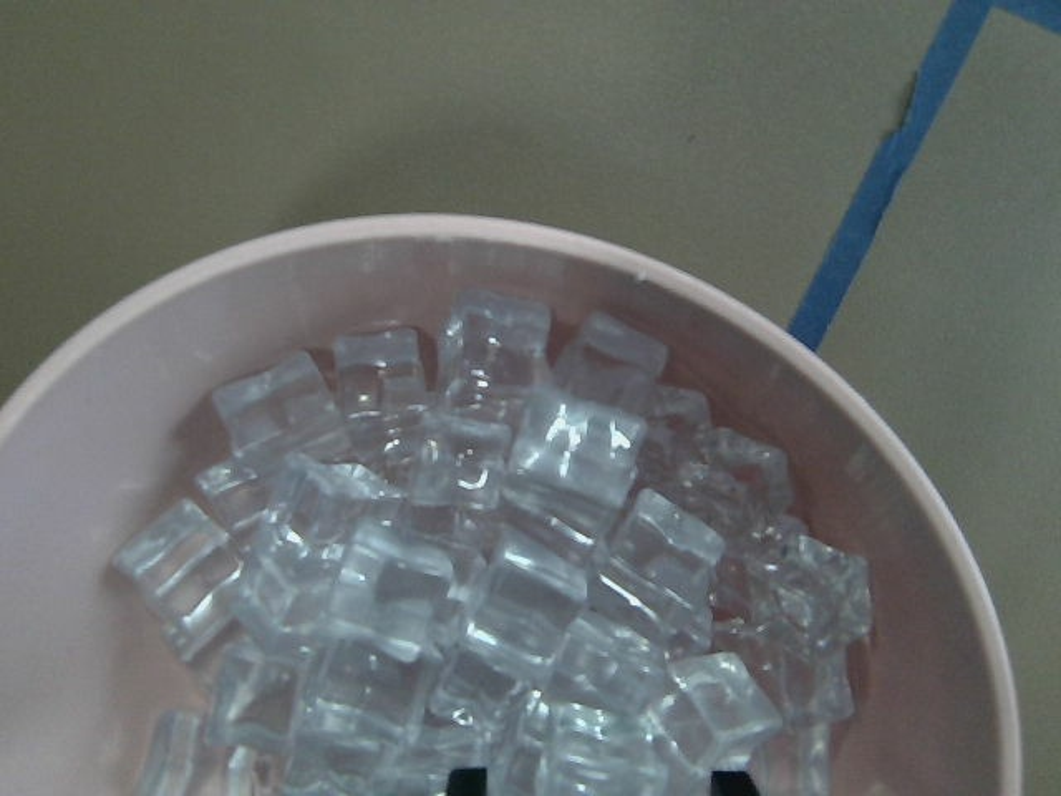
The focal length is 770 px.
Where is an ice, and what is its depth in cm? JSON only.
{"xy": [183, 567], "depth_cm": 18.6}
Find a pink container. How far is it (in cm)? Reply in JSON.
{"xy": [108, 430], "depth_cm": 15.6}
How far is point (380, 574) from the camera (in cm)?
17.2
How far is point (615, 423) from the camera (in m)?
0.15
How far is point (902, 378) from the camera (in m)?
0.22
